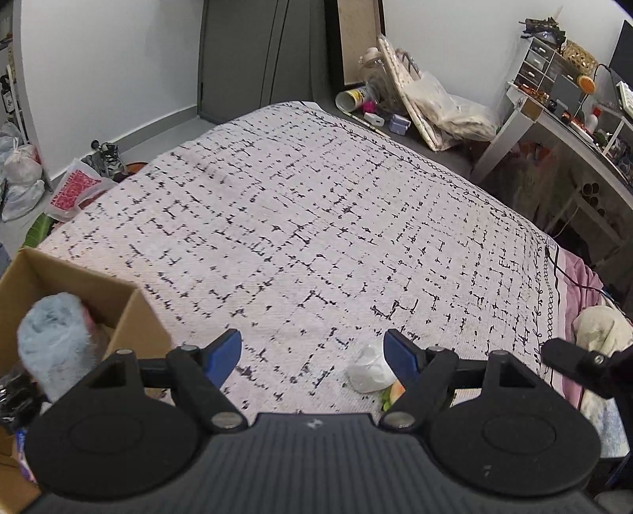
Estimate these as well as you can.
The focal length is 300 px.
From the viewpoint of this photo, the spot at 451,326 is 0.29 m away.
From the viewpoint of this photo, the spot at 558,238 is 0.73 m away.
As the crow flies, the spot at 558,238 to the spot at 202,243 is 1.02 m.
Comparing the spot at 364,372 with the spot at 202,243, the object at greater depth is the spot at 202,243.
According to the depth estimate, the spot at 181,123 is 1.34 m from the camera.
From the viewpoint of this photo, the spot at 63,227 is 0.28 m away.
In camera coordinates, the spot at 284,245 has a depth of 0.33 m.
